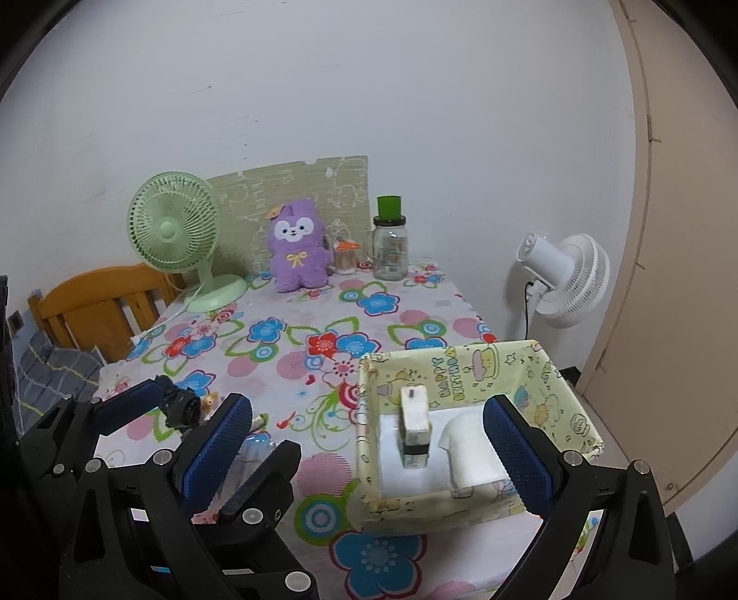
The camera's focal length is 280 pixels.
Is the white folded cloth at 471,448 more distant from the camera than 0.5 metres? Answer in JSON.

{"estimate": false}

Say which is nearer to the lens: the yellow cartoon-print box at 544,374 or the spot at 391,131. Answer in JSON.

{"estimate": "yellow cartoon-print box at 544,374"}

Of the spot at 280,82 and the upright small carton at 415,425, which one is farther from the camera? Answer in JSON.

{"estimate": "spot at 280,82"}

